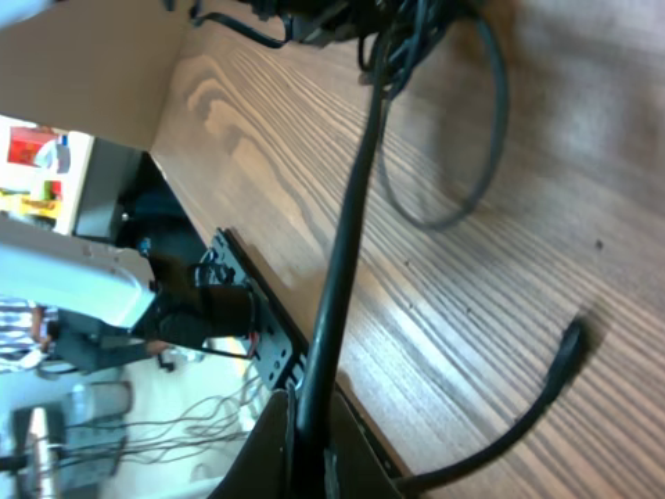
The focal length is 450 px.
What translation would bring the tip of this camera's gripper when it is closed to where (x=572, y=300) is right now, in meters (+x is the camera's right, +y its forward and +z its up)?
(0.160, 0.202, 0.002)

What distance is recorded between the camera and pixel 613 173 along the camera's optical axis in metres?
0.29

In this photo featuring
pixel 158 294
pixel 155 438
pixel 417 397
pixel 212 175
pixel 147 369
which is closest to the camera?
pixel 417 397

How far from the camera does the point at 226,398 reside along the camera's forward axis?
198.2 cm

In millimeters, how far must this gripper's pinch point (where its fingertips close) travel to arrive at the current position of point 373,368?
333

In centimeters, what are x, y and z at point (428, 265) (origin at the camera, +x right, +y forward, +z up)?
(8.0, 38.2, -1.3)

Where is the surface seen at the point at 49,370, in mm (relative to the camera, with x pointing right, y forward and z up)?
(-1543, 2349, -660)

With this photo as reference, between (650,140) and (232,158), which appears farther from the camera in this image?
(232,158)

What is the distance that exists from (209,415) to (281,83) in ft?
6.13

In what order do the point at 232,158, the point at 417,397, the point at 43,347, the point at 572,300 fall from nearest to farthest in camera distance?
the point at 572,300
the point at 417,397
the point at 232,158
the point at 43,347

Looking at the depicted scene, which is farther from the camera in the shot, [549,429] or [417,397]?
[417,397]

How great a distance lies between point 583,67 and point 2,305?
2772mm

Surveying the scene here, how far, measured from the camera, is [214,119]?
27.50 inches

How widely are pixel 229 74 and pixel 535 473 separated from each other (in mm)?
630

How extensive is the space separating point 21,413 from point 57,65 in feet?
9.06

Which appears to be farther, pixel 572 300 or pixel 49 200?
pixel 49 200

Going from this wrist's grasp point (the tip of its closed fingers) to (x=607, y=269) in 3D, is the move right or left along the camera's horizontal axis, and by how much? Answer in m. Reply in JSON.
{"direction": "right", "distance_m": 0.174}

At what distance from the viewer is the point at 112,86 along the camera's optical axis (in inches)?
31.59

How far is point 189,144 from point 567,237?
637mm

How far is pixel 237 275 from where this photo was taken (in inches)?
22.08

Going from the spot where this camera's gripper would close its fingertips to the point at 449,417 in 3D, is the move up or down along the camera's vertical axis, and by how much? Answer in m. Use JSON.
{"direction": "down", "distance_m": 0.097}

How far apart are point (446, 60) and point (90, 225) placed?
216.9 cm

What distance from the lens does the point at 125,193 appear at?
2.12 metres

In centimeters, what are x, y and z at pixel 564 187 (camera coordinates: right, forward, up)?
(15.4, 30.6, 4.1)

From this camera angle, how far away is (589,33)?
0.992 ft

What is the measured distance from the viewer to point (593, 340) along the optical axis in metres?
0.29

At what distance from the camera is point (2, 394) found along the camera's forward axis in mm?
2571
